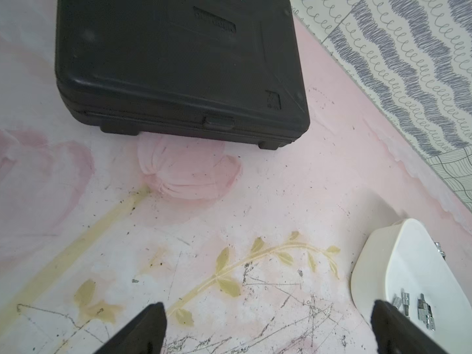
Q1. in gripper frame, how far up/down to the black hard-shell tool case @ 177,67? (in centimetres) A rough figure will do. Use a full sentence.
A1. For the arm to point straight at the black hard-shell tool case @ 177,67, its up/down shift in gripper coordinates is 9 cm up.

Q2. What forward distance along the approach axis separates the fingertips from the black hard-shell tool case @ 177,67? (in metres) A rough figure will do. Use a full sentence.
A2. The approach depth from the fingertips to the black hard-shell tool case @ 177,67 is about 0.15 m.

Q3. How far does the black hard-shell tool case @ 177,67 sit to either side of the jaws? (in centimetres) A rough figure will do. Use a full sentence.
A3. The lateral shift required before the jaws line up with the black hard-shell tool case @ 177,67 is 8 cm left.

